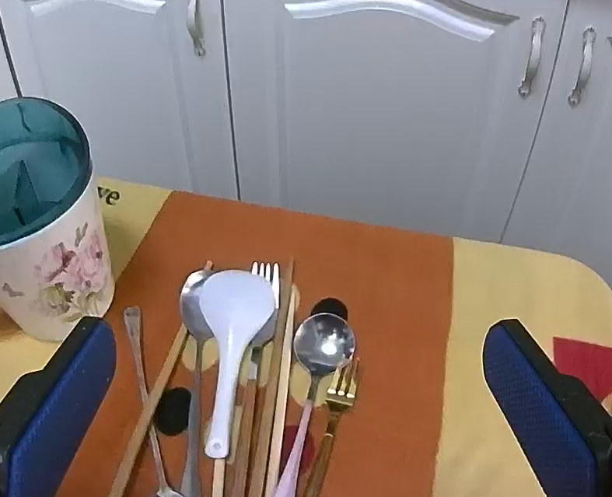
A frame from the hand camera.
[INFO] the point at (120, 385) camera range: 30.2 cm
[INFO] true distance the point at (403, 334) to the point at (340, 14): 41.1 cm
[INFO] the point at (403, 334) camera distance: 33.8 cm
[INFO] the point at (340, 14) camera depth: 54.7 cm
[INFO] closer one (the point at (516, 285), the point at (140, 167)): the point at (516, 285)
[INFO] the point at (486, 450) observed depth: 27.2 cm
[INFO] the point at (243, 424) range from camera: 28.1 cm
